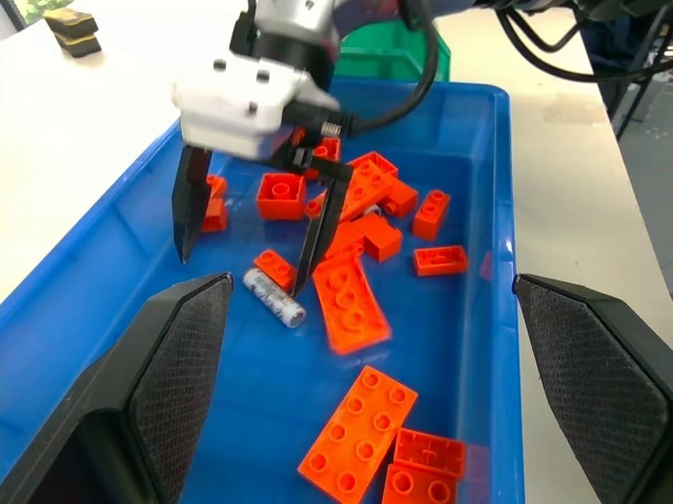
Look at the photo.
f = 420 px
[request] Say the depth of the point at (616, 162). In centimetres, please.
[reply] 34 cm
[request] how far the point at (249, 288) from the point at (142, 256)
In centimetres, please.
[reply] 7 cm
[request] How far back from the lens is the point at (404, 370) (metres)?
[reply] 0.21 m
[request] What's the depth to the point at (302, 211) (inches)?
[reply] 11 in
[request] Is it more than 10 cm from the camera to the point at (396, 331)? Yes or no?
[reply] yes
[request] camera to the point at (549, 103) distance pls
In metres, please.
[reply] 0.41 m
